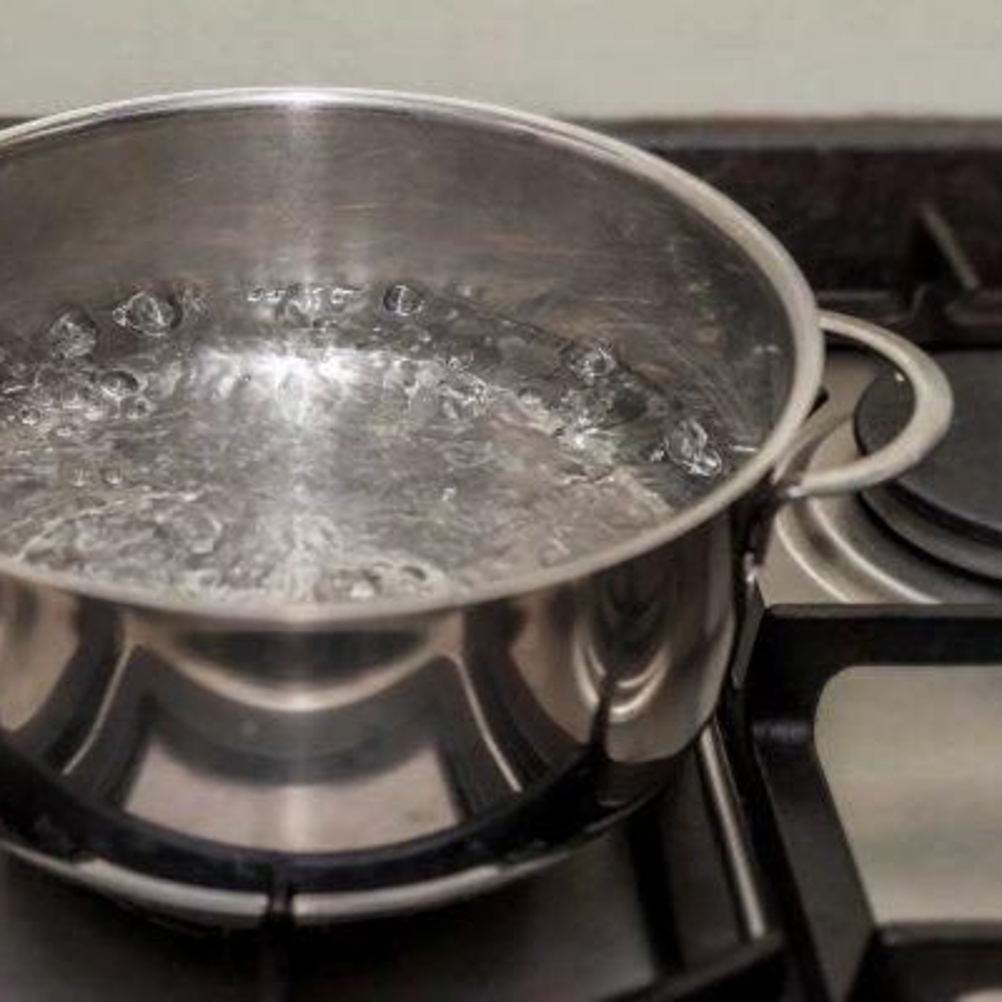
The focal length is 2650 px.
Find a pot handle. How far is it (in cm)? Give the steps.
Pixel: (910, 434)
Edges: (830, 494), (918, 349)
Apparent size = sqrt((918 - 830)^2 + (494 - 349)^2) = 170 px
Actual size ≈ 3.8 cm
Distance = focal length * actual size / apparent size = 2650 * 3.8 / 170 = 59.2 cm
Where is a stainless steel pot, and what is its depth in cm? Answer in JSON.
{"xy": [314, 682], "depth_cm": 53.7}
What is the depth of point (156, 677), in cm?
54.2
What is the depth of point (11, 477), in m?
0.690
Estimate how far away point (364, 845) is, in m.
0.567
